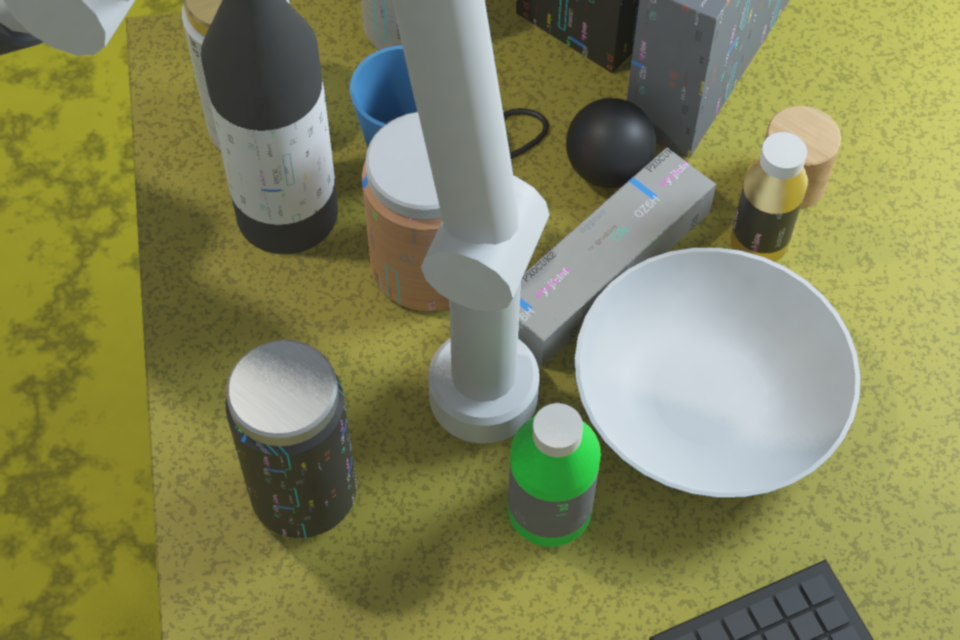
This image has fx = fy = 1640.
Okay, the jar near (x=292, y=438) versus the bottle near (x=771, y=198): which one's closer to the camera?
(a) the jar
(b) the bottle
a
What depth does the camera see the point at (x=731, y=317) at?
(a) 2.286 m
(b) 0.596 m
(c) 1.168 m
c
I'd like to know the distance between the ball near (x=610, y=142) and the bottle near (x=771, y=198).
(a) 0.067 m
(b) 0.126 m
b
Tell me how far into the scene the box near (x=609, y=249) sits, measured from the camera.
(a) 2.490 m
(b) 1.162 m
b
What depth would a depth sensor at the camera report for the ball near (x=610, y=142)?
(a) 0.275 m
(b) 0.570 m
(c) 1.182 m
c
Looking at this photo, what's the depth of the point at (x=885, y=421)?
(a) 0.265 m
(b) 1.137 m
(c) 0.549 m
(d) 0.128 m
b
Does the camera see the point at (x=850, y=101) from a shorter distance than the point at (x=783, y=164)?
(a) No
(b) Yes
a
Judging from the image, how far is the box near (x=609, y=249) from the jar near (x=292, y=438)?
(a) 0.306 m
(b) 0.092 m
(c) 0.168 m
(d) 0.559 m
a
